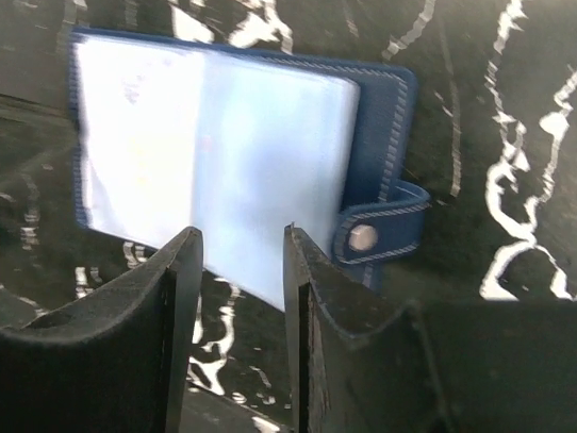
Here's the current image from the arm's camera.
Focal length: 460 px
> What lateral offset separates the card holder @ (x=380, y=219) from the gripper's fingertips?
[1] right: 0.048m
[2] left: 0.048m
1
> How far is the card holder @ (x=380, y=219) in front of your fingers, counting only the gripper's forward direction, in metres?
0.008m.
